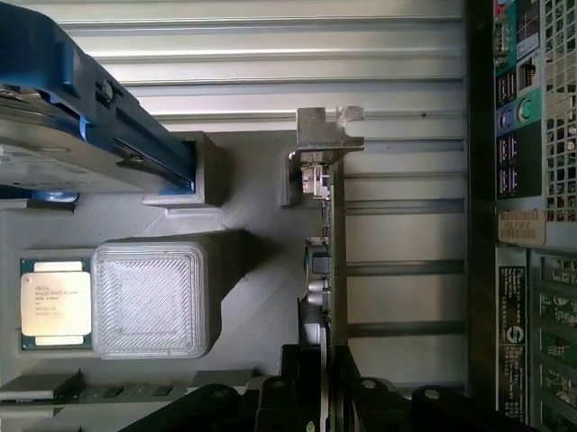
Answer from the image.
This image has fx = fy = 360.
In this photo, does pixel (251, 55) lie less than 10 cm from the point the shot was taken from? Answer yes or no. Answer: No.
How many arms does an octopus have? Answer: An octopus has eight arms.
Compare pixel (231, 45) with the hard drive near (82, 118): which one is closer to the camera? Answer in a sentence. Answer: The closer one is the hard drive near (82, 118).
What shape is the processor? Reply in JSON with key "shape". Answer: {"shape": "square"}
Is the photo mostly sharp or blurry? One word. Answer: Sharp
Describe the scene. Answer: A gripper's black fingers hold a circuit card with a metal bracket over a grey fixture. To the left are a blue-handled part standing upright, a processor and a clear plastic box. Ridged metal lies behind, and the ports and slots of a computer are visible on the right.
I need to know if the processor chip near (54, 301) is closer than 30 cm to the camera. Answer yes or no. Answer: Yes.
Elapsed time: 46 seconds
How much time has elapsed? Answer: 46 seconds
